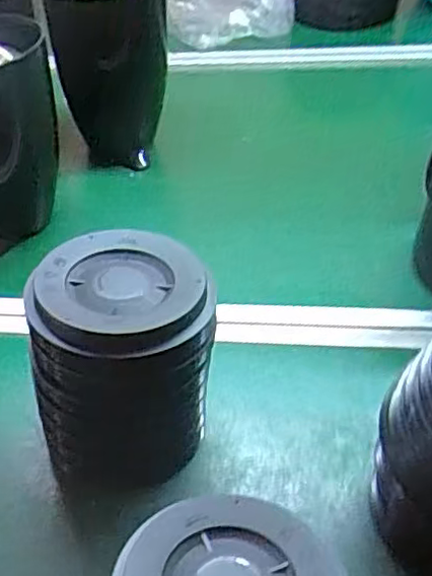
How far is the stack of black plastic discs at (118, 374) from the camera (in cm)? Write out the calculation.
Endpoints: (120, 229), (118, 489)
Actual size ≈ 18.3 cm
Apparent size = √((120 - 118)² + (489 - 229)²) = 260 px
Focal length ≈ 660 px
Distance from the camera = focal length · actual size / apparent size = 660 · 18.3 / 260 = 46.5 cm
